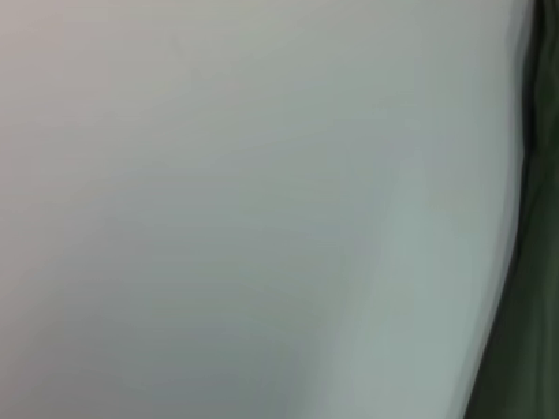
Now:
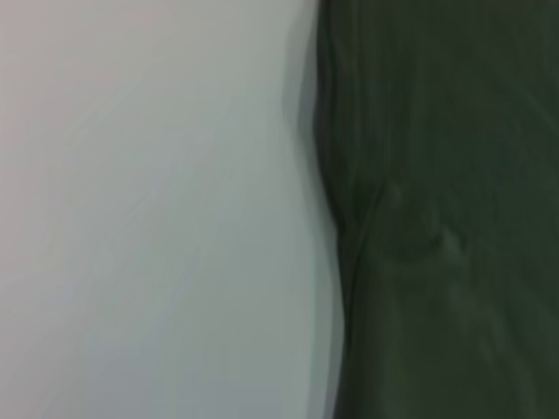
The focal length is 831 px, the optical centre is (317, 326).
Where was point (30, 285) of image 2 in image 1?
[359, 75]
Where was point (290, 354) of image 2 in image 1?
[488, 225]
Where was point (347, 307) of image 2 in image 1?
[529, 211]
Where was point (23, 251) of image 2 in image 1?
[359, 48]
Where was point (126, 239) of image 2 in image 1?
[413, 75]
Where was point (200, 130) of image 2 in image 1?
[465, 19]
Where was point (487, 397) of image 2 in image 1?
out of view
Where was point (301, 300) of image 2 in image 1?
[500, 189]
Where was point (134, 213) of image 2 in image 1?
[420, 59]
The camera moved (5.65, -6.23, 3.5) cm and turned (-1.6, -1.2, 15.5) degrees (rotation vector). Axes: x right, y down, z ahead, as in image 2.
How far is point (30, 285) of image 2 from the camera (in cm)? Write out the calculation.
Same point in image 1: (359, 75)
Lens distortion: small
With the camera's turn undone = (359, 75) rotated by (1.6, 1.2, -15.5) degrees = (304, 45)
Shift in x = 304 - 30 = 274 px
Pixels from centre = 304 - 317 = -13 px
Depth = (focal length × move right - pixels from centre × move ahead) / shift = (831 × 5.65 - (-13) × 3.5) / 274 = (4695.15 - (-45.5)) / 274 = 4740.65 / 274 = 17.3 cm
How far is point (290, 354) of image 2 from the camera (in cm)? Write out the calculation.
Same point in image 1: (488, 225)
Lens distortion: small
With the camera's turn undone = (488, 225) rotated by (1.6, 1.2, -15.5) degrees = (470, 156)
Shift in y = 156 - 354 = -198 px
Pixels from centre = 156 - 326 = -170 px
Depth = (focal length × move down - pixels from centre × move ahead) / shift = (831 × (-6.23) - (-170) × 3.5) / (-198) = (-5177.13 - (-595)) / (-198) = -4582.13 / (-198) = 23.1 cm
